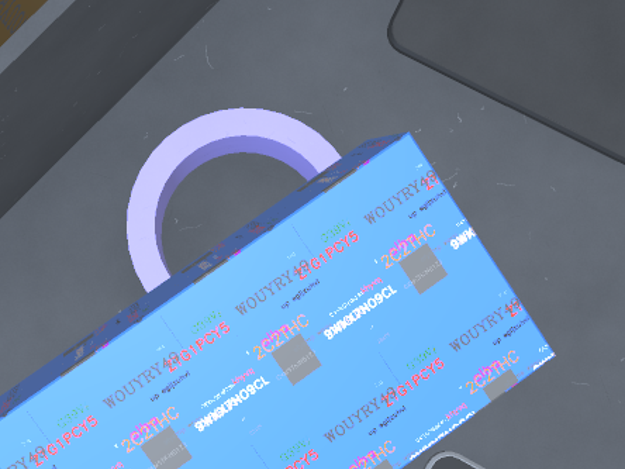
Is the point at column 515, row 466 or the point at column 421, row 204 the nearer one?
Looks like the point at column 421, row 204.
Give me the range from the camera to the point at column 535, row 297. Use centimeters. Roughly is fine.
Its depth is about 58 cm.
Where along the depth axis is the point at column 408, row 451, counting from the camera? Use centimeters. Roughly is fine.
Around 46 cm.
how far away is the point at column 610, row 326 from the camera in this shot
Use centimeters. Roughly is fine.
About 58 cm.
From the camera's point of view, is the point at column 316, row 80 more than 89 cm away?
No.
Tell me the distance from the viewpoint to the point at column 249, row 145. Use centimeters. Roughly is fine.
I'd say 56 cm.
